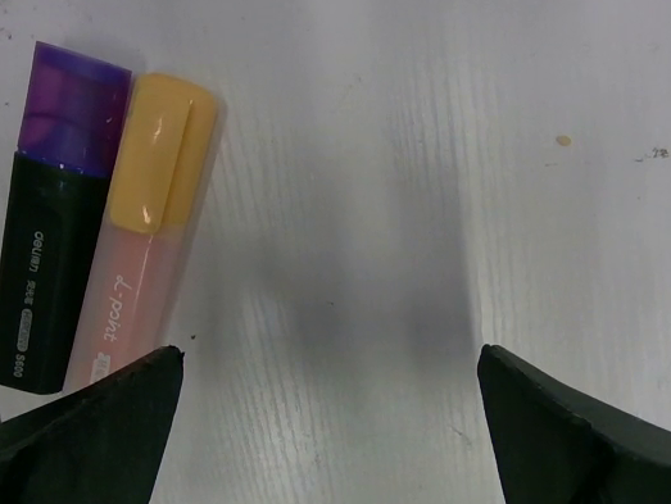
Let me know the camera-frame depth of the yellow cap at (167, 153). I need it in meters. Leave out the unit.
0.145
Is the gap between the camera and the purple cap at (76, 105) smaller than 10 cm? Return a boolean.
False
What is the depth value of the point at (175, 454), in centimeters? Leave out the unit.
17.3
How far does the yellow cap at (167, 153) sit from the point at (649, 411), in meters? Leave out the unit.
0.178
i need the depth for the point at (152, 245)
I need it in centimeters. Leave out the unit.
15.0
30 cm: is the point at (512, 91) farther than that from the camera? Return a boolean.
False
